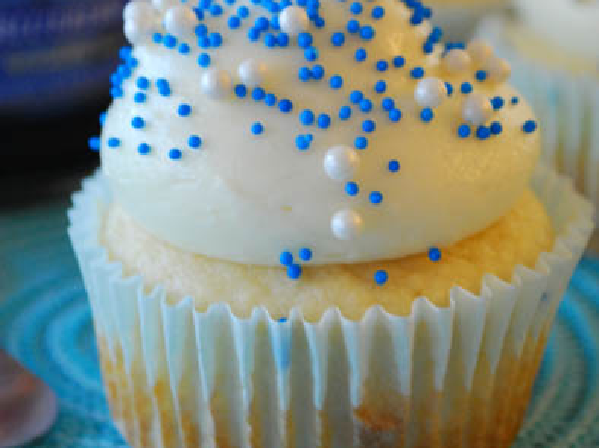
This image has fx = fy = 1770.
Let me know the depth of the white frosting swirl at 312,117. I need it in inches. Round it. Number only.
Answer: 9
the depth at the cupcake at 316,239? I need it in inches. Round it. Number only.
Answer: 9
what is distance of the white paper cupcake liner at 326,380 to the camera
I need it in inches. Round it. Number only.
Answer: 9
